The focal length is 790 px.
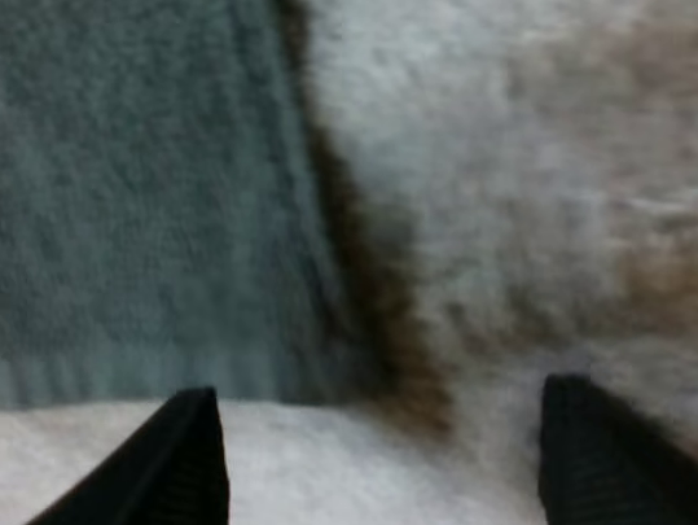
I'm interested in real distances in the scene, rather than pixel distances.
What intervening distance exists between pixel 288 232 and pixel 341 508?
0.183 ft

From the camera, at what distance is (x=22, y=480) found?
0.20 metres

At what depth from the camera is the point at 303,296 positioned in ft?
0.43

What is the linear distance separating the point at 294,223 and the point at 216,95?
0.078ft

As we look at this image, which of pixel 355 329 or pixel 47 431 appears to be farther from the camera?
pixel 47 431

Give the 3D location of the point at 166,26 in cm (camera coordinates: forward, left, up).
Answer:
(12.5, 2.9, 3.7)

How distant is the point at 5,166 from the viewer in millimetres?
159

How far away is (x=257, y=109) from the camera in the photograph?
123 mm

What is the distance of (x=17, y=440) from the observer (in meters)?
0.20

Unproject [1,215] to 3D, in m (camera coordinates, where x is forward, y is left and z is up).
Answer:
(0.163, 0.071, 0.010)

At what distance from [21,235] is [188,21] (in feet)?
0.21

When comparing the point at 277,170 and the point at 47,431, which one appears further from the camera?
the point at 47,431

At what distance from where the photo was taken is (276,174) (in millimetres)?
126

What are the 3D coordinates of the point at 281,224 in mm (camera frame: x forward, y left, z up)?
(128, 11, 6)

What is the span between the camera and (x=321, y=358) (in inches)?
5.26

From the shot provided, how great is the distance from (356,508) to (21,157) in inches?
3.67

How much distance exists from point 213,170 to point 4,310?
0.07 m

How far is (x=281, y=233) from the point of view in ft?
0.42

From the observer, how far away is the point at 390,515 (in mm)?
142

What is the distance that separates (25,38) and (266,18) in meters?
0.05
